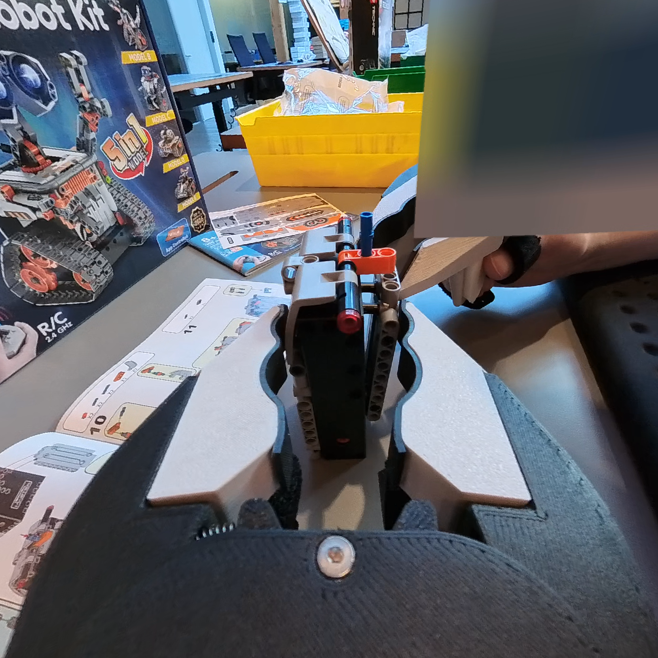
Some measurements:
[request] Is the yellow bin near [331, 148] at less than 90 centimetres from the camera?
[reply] yes
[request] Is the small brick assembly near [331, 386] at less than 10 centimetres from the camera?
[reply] no
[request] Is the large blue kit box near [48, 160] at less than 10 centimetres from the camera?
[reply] no
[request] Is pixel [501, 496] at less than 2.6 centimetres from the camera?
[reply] no
